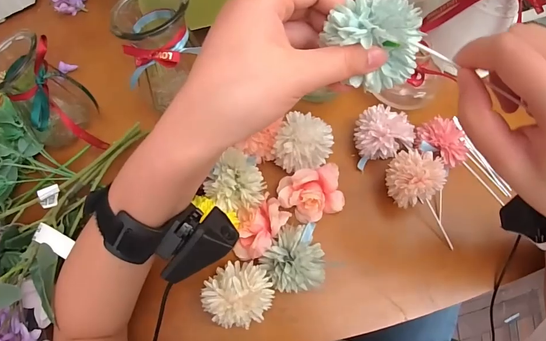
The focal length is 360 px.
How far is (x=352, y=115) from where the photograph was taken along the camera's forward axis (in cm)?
39.1

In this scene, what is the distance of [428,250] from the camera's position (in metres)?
0.353

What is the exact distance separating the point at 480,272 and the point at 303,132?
0.834 feet

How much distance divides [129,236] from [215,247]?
5.8cm

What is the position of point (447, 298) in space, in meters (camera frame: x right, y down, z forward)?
(0.186, 0.136, 0.334)

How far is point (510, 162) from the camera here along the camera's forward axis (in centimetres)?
14.5

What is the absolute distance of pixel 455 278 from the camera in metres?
0.343

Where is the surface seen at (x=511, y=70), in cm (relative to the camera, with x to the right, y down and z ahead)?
(10.2, -4.5, 12.6)

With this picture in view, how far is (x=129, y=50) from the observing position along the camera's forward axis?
0.988 ft

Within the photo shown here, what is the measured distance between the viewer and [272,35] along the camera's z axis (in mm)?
175

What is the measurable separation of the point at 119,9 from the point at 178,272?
242 mm

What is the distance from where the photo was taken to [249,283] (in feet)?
1.001

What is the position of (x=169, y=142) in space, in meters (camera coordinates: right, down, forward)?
(-0.054, -0.015, 0.181)

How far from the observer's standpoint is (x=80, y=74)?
440 millimetres

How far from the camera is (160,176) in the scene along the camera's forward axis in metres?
0.189
